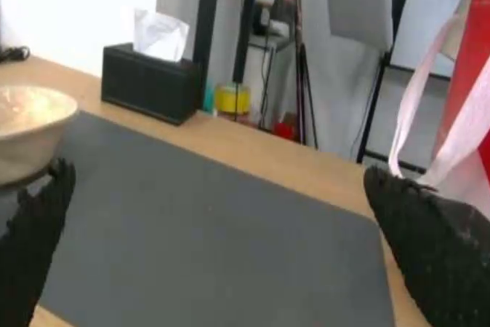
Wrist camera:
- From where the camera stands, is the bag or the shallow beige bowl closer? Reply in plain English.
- The bag is in front.
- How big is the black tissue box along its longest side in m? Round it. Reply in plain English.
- Looks like 0.24 meters.
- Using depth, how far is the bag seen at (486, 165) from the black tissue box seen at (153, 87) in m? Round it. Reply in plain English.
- I get 0.59 meters.
